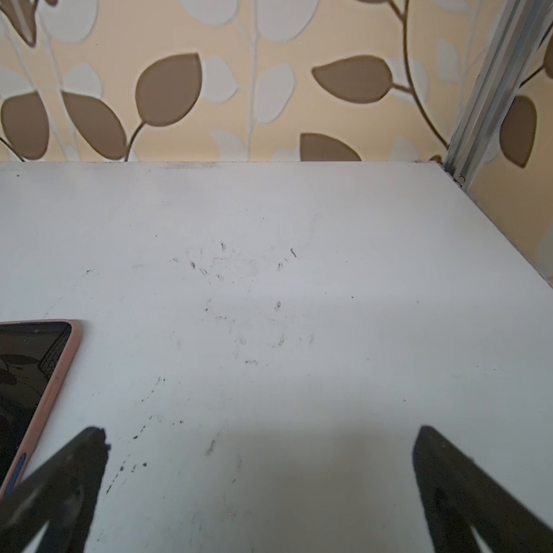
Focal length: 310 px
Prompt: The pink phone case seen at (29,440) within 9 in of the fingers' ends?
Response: yes

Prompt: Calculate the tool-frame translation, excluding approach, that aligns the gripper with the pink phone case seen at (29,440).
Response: left 5.2 in, down 3.1 in

